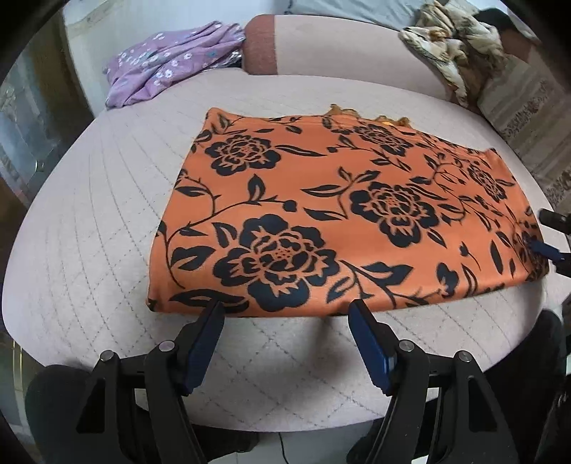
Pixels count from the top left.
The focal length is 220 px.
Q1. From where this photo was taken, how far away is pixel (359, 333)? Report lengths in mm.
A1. 93mm

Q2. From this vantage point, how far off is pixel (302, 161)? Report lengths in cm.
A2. 18.4cm

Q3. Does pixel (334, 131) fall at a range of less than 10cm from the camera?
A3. No

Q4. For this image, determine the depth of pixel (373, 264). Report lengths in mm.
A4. 128mm

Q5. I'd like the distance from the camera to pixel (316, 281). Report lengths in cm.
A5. 12.4cm

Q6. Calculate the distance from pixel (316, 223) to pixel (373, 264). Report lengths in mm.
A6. 47mm

